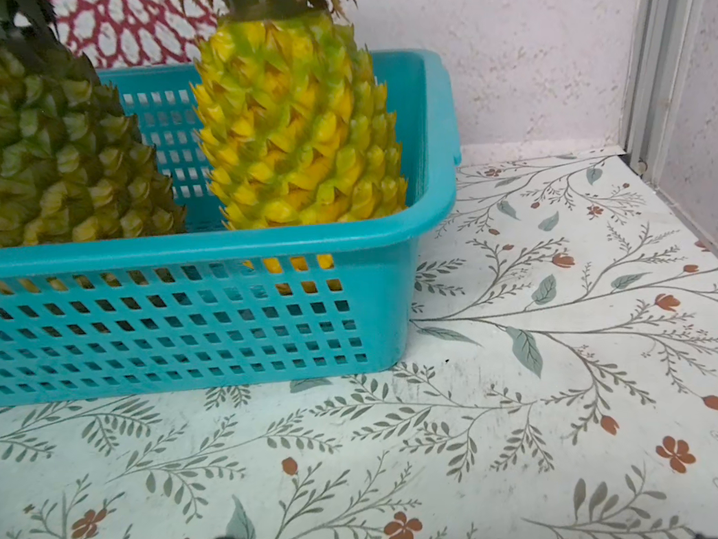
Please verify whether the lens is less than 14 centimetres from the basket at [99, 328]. no
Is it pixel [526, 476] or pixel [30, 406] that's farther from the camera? pixel [30, 406]
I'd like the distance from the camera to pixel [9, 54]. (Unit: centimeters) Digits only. 25.9
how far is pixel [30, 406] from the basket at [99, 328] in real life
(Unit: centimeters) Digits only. 9.8
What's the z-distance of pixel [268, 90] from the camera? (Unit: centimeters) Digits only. 24.4
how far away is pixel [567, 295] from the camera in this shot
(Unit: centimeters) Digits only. 27.8
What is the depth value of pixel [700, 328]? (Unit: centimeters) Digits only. 23.1
